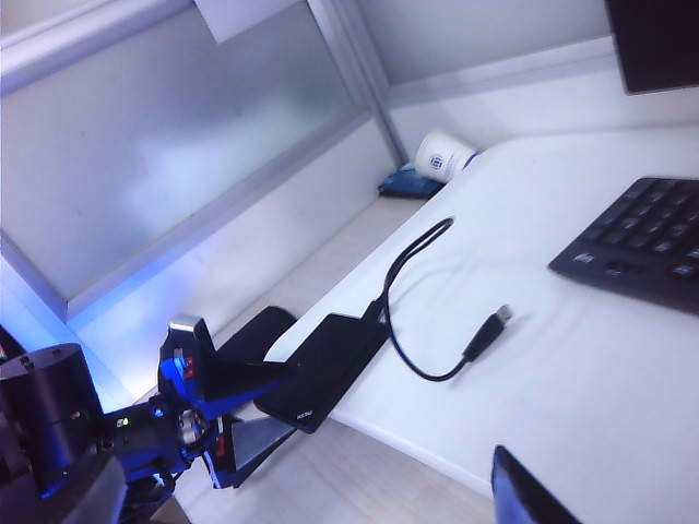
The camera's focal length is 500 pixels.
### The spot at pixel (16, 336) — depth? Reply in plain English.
The spot at pixel (16, 336) lies at roughly 585 mm from the camera.

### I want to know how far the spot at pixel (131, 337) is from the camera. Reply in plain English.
In this image, the depth of the spot at pixel (131, 337) is roughly 667 mm.

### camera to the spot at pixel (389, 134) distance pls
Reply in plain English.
Measured from the camera, the spot at pixel (389, 134) is 885 mm away.

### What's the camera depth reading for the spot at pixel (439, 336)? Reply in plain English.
The distance between the camera and the spot at pixel (439, 336) comes out to 427 mm.

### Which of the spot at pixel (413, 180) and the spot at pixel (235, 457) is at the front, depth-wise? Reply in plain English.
When the spot at pixel (413, 180) and the spot at pixel (235, 457) are compared by distance to the camera, the closer is the spot at pixel (235, 457).

